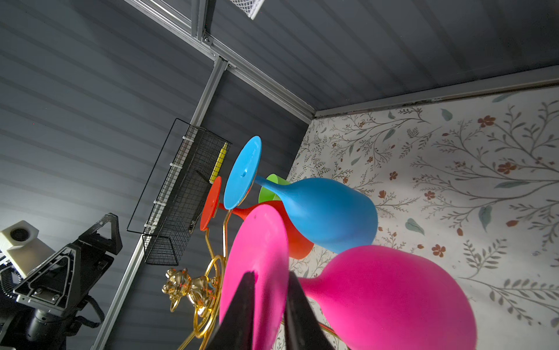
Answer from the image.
Operator: What is the distance between the camera and pixel column 314, row 93?
Robot: ~65.2 cm
Operator: whether pixel column 159, row 68 is farther from the viewer than pixel column 500, row 266
(yes/no)
Robot: yes
Operator: Quick check: how far is pixel column 500, row 266 from pixel column 229, row 65?
Robot: ~73.4 cm
Operator: Range to pixel column 290, row 39?
Robot: ~46.1 cm
Operator: What's the depth to pixel column 229, row 65?
Robot: ~65.8 cm
Operator: How long would a straight line from pixel column 159, row 68 to pixel column 290, row 39 be?
Robot: ~41.0 cm
